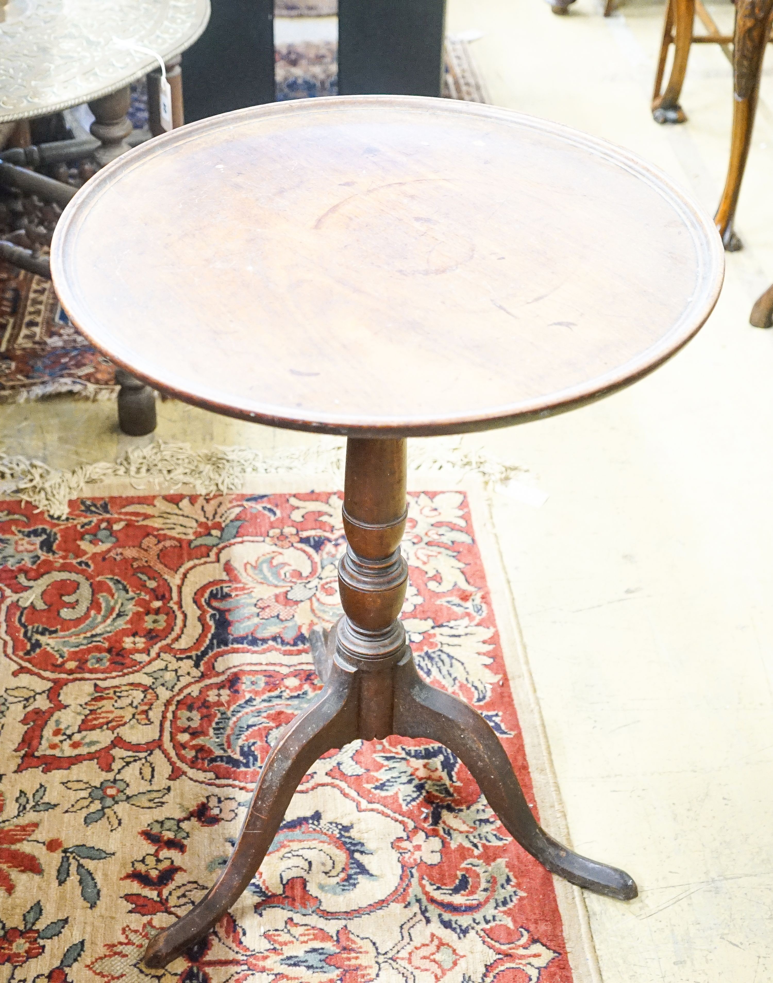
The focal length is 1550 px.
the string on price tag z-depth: 204 centimeters
